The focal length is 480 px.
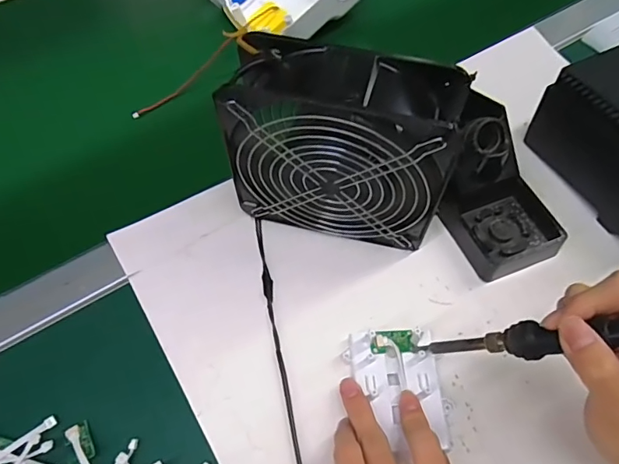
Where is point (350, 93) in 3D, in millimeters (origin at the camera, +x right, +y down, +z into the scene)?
(24, -80, 278)

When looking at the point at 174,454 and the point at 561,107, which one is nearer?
the point at 174,454

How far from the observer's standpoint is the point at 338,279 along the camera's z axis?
38.9 cm

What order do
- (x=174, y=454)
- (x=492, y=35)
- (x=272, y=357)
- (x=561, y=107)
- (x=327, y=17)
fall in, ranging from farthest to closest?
1. (x=492, y=35)
2. (x=327, y=17)
3. (x=561, y=107)
4. (x=272, y=357)
5. (x=174, y=454)

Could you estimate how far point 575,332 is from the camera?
25.2cm

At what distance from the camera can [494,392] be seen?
0.337m

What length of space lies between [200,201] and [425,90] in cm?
20.7

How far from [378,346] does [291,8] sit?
1.295 feet

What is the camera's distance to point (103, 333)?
368 millimetres

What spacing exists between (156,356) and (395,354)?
175mm

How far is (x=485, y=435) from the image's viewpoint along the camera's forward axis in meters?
0.323

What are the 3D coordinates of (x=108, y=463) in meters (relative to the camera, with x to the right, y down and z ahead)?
(-0.128, 0.147, 0.306)

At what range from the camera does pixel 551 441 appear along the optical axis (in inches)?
12.42

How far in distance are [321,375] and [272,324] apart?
5.2cm

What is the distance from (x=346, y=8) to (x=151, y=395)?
419 mm

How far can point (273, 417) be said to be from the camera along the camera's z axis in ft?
1.078

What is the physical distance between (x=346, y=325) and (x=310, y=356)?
36 millimetres

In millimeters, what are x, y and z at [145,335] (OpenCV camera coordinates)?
(-124, 78, 363)

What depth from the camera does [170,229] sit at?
1.323 feet

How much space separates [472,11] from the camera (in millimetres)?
713

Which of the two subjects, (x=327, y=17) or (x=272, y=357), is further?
(x=327, y=17)

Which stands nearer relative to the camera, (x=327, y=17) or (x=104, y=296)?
(x=104, y=296)

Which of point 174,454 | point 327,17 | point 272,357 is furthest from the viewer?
point 327,17
